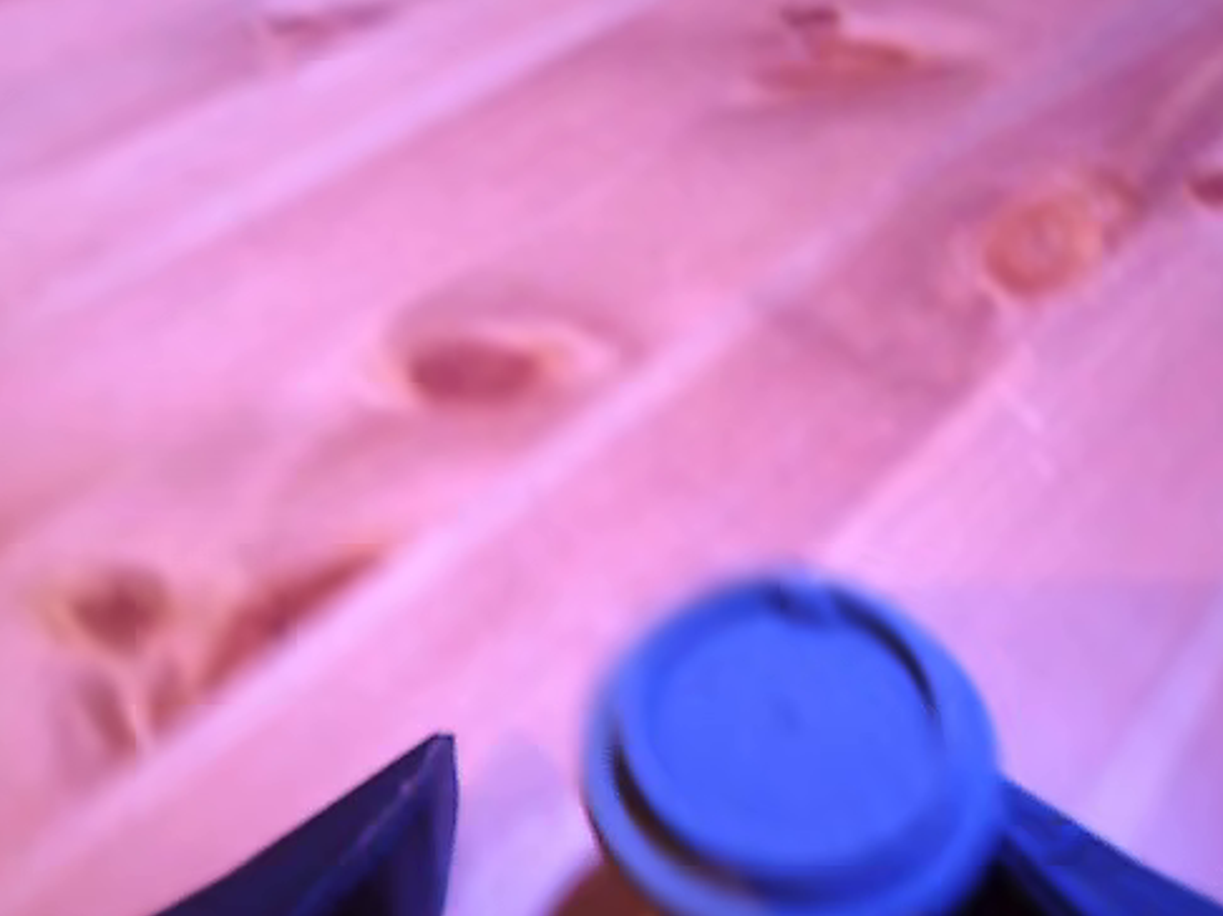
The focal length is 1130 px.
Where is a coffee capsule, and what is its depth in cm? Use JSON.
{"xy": [793, 758], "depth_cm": 9.4}
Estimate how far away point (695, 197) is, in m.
0.231
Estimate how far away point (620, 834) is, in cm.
9.4
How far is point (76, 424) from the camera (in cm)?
19.0
